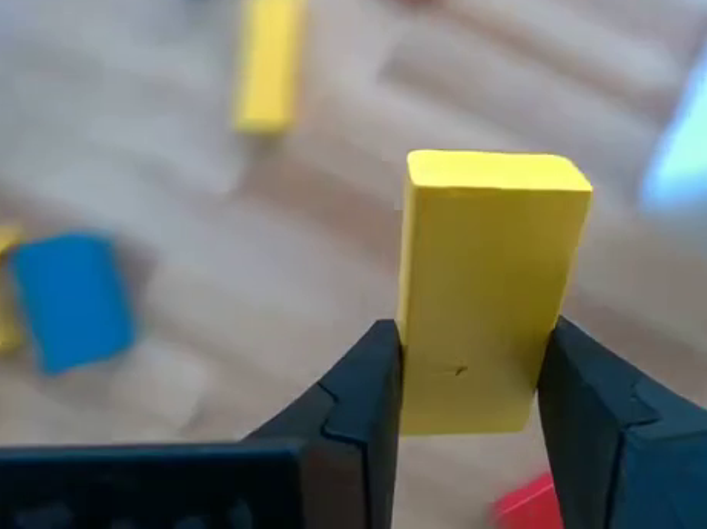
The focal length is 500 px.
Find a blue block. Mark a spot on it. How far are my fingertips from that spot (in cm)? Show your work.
Where the fingertips would meet: pixel (461, 339), depth ≈ 10.9 cm
Blue block: pixel (77, 312), depth ≈ 23.8 cm
Ahead = object depth - fingertip depth = 23.8 - 10.9 = 12.9 cm
Right of the fingertips ≈ -17.3 cm
Down from the fingertips ≈ 0.9 cm
Distance = √(ahead² + right² + down²) = √(12.9² + (-17.3)² + 0.9²) = 21.6 cm
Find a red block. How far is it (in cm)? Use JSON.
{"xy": [526, 508], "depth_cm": 26.8}
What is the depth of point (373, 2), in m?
0.28
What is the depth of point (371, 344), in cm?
9.1
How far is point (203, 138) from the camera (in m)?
0.27
